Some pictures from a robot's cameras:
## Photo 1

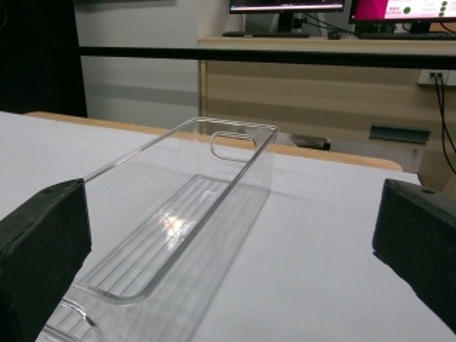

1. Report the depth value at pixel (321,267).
About 0.24 m
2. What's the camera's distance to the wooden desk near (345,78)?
About 1.32 m
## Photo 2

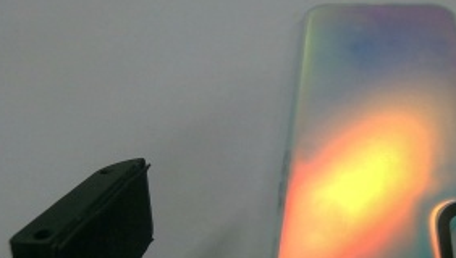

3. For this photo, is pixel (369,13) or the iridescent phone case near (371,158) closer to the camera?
The iridescent phone case near (371,158)
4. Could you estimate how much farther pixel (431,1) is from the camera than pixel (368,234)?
About 0.07 m
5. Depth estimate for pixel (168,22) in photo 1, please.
About 1.43 m
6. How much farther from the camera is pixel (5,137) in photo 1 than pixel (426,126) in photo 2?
0.36 m
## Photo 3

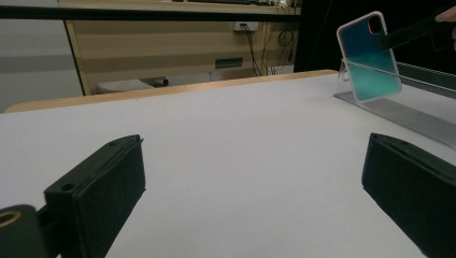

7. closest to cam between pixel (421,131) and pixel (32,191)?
Pixel (32,191)
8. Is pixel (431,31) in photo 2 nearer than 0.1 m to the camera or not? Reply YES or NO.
NO
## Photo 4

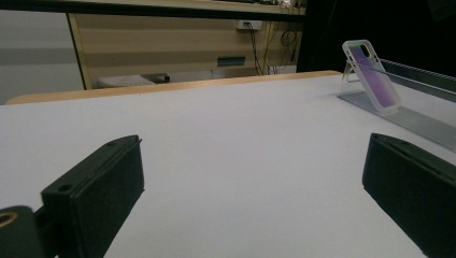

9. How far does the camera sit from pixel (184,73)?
About 1.51 m
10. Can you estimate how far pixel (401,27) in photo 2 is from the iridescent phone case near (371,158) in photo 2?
About 0.08 m
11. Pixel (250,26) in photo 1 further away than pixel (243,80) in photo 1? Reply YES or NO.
YES
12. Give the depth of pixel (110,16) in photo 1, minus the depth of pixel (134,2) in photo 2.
1.29 m
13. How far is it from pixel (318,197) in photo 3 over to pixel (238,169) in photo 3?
About 0.08 m
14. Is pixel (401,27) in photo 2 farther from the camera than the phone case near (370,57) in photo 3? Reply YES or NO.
NO
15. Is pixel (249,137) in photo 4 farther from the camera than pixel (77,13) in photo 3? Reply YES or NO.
NO
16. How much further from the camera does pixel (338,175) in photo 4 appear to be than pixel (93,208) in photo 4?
About 0.19 m
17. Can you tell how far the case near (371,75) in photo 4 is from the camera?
About 0.42 m
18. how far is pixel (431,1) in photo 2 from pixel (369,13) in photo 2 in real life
About 0.04 m
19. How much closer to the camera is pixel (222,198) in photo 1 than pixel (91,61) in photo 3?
1.05 m
